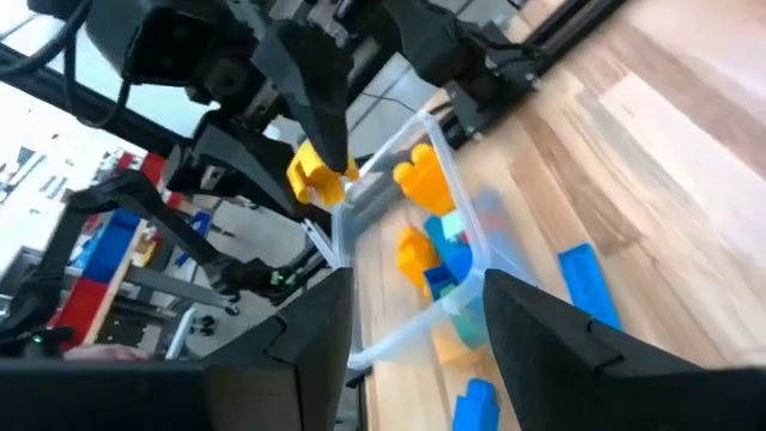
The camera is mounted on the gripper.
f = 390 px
Input: With 3 inches more along my pointing direction, would I still be short of the blue block at (x=476, y=411)? Format: JSON
Output: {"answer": true}
Input: From this vantage point, how far off is the yellow-orange block at (x=419, y=175) in inches? Format: JSON
Output: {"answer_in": 19}
Input: What lateral offset separates the blue block at (x=476, y=411) from the gripper's fingertips in inches? Format: JSON Count right as positive.
Output: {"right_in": 3}
